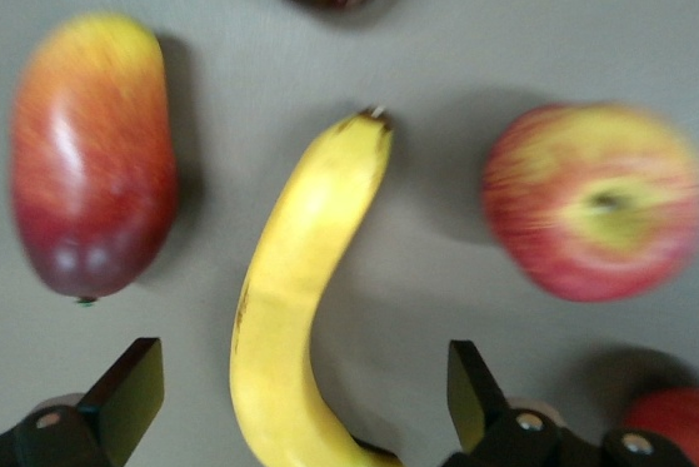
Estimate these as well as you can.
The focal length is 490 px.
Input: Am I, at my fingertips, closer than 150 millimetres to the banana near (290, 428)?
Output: Yes
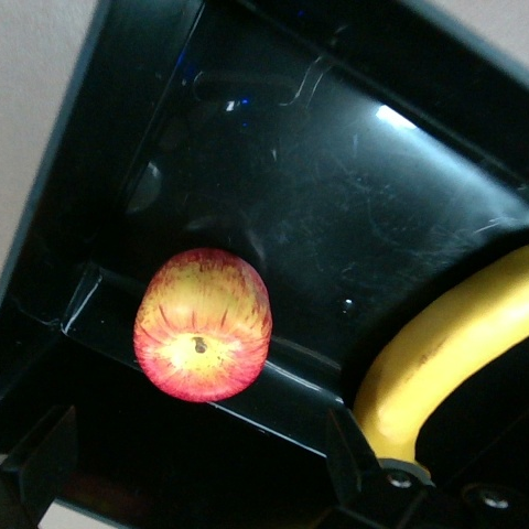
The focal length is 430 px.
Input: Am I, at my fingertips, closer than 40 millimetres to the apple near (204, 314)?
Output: No
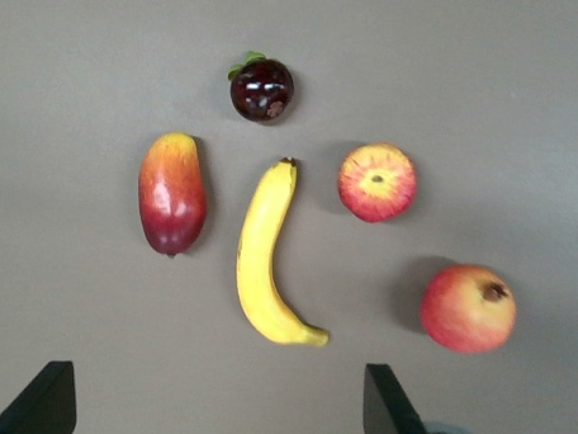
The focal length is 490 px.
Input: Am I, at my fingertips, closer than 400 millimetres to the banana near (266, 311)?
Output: Yes
